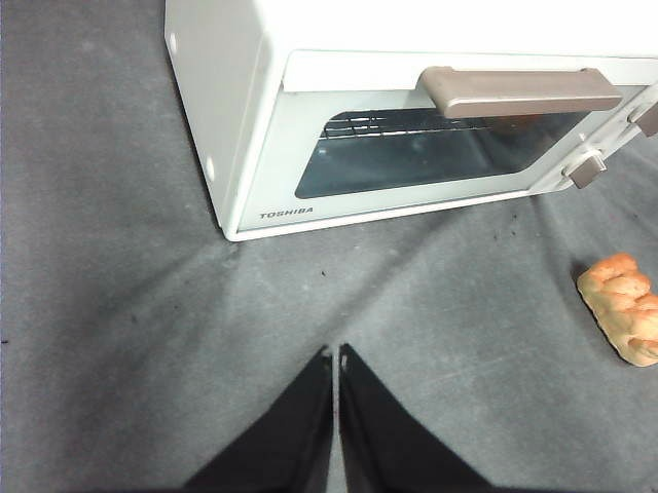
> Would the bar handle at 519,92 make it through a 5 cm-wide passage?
Yes
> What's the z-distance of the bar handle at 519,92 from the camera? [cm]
About 24.7 cm
